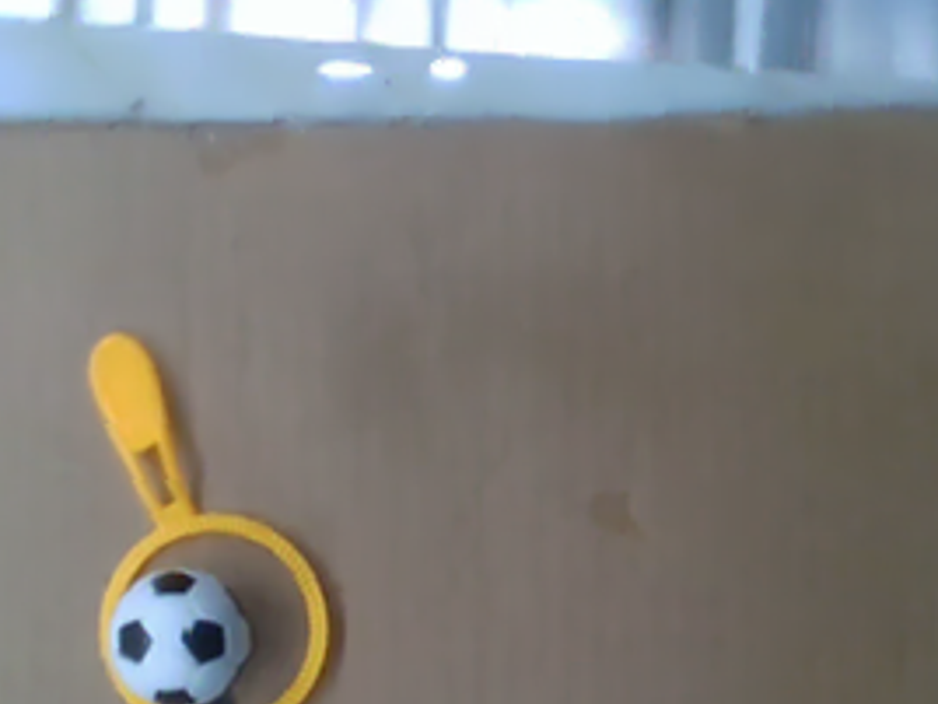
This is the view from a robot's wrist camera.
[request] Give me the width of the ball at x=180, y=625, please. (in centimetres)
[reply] Around 3.3 cm
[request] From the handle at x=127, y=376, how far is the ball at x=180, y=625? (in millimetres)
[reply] Around 73 mm
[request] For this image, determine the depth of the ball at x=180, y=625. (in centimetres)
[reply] Around 38.4 cm
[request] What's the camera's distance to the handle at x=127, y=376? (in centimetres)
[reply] Around 41.5 cm
